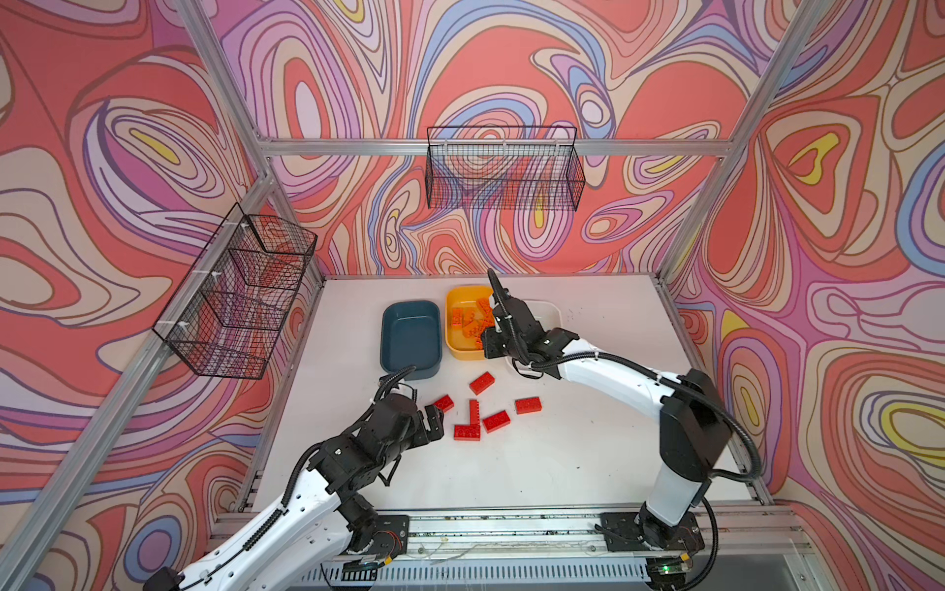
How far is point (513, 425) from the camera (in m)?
0.906
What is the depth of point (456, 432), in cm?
87.5
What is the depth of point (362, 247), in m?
1.195
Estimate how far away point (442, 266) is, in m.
1.261
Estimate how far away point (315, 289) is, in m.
1.272
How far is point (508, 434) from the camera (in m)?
0.891
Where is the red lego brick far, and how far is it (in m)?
(479, 384), 0.971 m
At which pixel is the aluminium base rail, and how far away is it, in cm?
(557, 545), 73.7 cm
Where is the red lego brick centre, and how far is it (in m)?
(497, 420), 0.895 m
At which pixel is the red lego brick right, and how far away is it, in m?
(531, 405), 0.927 m
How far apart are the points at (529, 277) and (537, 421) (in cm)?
54.9
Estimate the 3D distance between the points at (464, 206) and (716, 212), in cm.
72.5
